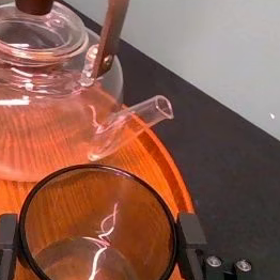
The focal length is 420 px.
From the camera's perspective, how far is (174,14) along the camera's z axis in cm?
45.6

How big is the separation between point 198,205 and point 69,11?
171mm

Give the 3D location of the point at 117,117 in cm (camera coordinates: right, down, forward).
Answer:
(-1.5, -1.5, 27.3)

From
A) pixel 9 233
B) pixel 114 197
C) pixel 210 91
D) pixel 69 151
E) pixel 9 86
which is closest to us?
pixel 9 233

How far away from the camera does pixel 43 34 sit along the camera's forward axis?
10.43 inches

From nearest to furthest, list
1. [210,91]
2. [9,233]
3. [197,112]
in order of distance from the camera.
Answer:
[9,233] → [197,112] → [210,91]

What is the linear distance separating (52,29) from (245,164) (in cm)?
20.4

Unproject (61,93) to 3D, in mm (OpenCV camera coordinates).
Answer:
(-50, -29, 261)

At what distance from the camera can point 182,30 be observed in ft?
1.500

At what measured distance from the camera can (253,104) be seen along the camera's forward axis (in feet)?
1.429

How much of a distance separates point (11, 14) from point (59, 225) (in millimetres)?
148

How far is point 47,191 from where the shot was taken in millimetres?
183

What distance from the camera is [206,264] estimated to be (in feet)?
0.533

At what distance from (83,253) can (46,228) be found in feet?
0.081

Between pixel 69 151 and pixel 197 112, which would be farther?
pixel 197 112

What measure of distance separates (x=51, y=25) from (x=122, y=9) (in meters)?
0.062

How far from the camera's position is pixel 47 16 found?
276mm

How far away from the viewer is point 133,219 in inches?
7.80

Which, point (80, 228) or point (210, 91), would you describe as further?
point (210, 91)

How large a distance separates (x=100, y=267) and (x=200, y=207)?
138mm

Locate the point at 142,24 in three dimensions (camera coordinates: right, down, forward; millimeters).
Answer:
(3, -136, 487)

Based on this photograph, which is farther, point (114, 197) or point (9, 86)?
point (9, 86)

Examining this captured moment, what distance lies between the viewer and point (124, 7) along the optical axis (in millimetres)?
235
